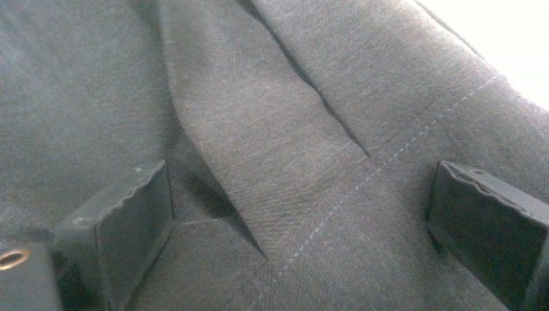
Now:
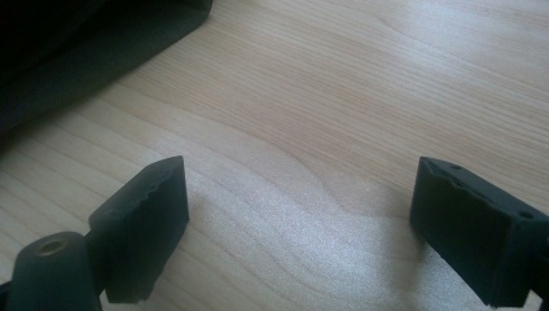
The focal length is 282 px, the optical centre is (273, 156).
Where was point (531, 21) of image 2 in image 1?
out of view
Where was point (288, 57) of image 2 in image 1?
out of view
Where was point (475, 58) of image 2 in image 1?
out of view
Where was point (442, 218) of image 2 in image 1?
on the gripper
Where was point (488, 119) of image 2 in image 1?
out of view
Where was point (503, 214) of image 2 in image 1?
on the gripper
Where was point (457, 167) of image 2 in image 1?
on the gripper
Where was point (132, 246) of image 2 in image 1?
on the gripper
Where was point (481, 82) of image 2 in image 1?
out of view
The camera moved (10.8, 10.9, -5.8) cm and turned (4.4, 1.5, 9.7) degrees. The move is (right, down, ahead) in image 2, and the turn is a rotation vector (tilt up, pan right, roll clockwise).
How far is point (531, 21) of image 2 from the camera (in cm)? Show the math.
Match in image 1: out of view, so can't triangulate
Depth by eye: about 15.0 cm
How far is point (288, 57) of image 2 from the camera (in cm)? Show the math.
Match in image 1: out of view, so can't triangulate
Depth by eye: about 13.9 cm
